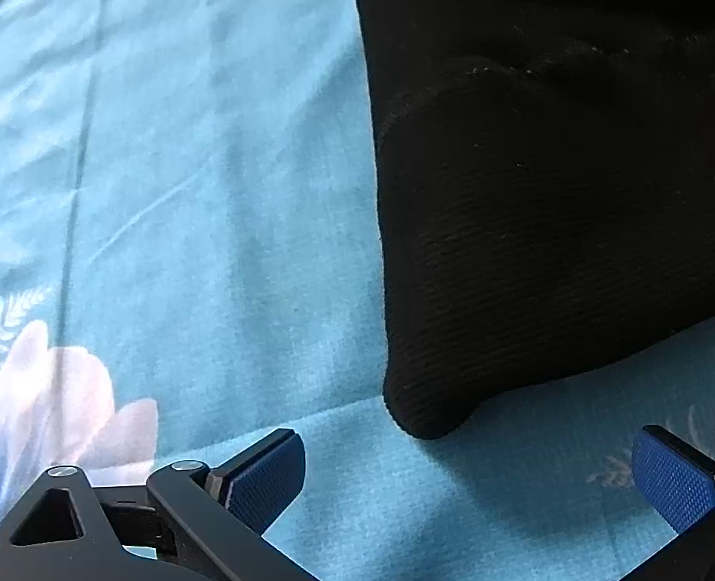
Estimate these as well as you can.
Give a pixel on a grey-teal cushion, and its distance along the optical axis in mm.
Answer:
I can't find the grey-teal cushion in this picture.
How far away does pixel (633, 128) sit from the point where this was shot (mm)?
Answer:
about 168 mm
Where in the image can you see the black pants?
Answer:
(610, 145)
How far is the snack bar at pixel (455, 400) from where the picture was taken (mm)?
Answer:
I don't see the snack bar anywhere in the frame.
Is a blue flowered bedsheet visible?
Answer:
yes
